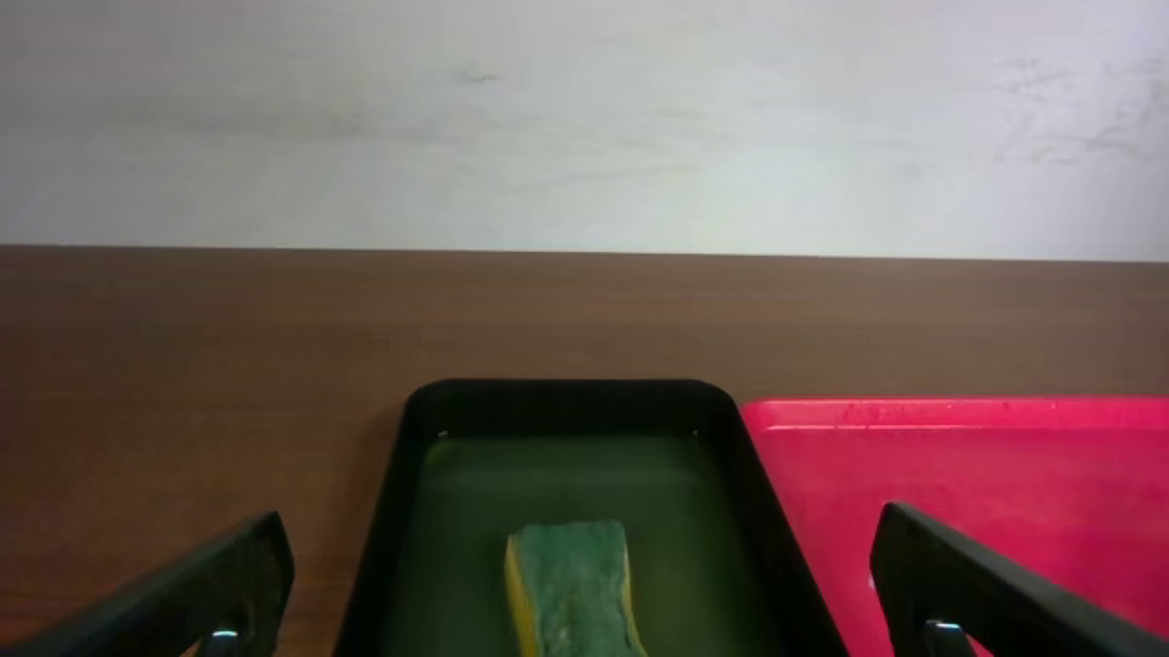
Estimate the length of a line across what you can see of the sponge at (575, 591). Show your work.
Physical size ≈ 5.1 cm
Opposite edges: (510, 597), (628, 587)
Size in pixels = sqrt((628 - 510)^2 + (597 - 587)^2) = 118 px
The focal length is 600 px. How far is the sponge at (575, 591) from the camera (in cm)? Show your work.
Distance = focal length * physical size / size in pixels = 600 * 5.1 / 118 = 25.9 cm
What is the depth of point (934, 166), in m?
0.619
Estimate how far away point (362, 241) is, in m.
0.613
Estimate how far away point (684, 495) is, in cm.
33.3
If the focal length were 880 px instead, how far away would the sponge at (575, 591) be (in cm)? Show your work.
Distance = focal length * physical size / size in pixels = 880 * 5.1 / 118 = 38.0 cm
